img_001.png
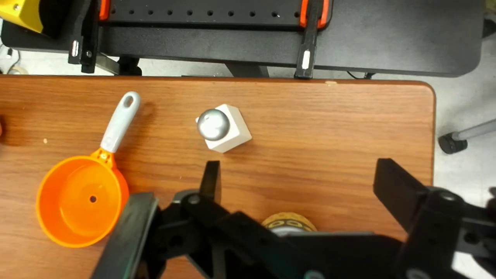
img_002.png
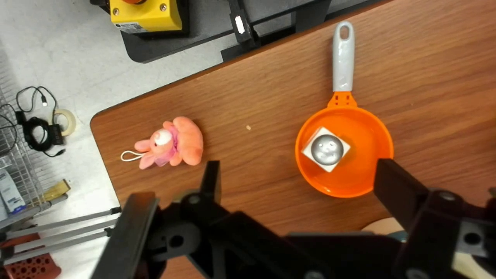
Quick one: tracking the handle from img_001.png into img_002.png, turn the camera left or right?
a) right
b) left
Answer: a)
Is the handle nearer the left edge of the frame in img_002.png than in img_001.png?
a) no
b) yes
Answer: a)
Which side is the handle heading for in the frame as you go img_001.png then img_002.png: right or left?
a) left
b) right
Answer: b)
